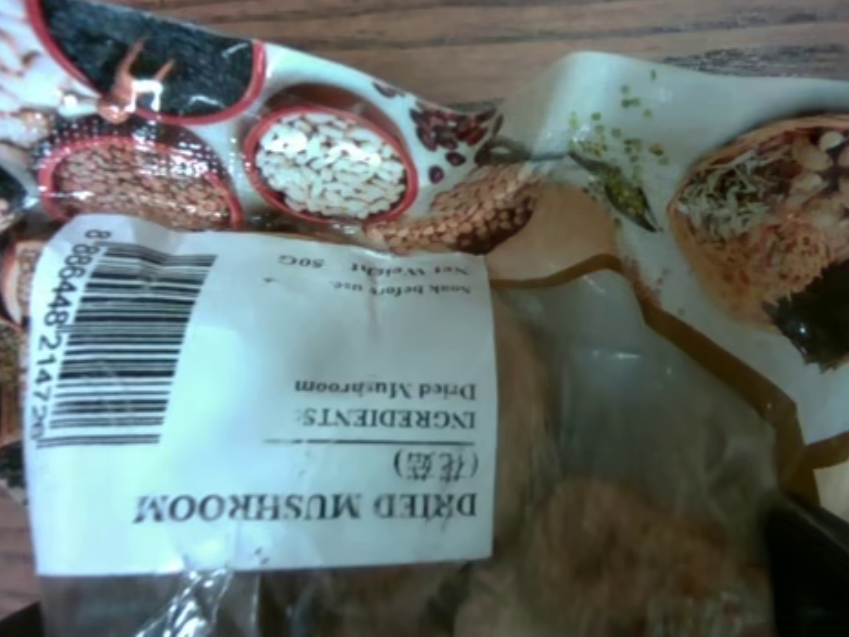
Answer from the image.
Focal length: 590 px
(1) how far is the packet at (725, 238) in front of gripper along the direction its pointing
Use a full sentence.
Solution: Projected onto the approach axis, the distance from the fingertips to the packet at (725, 238) comes to 1 cm.
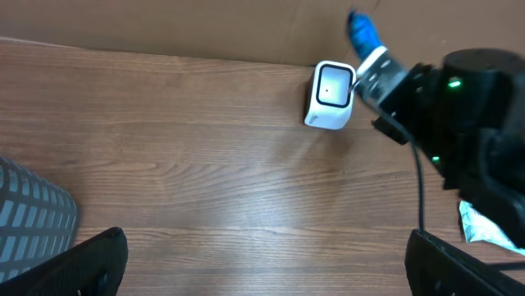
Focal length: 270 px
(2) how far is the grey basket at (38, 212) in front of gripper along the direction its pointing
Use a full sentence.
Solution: Projected onto the approach axis, the distance from the fingertips to the grey basket at (38, 212) comes to 19 cm.
